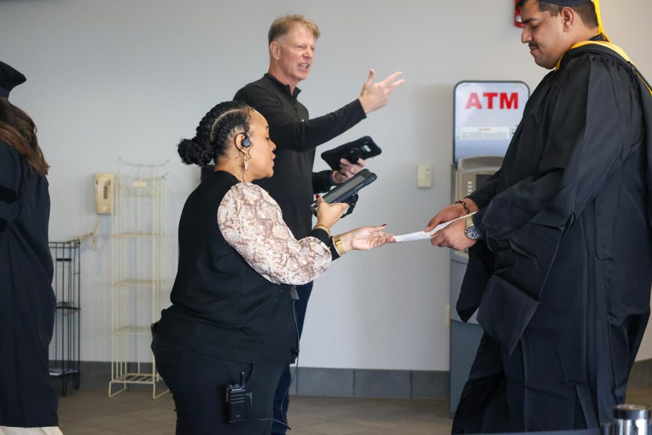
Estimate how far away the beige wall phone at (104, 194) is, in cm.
489.5
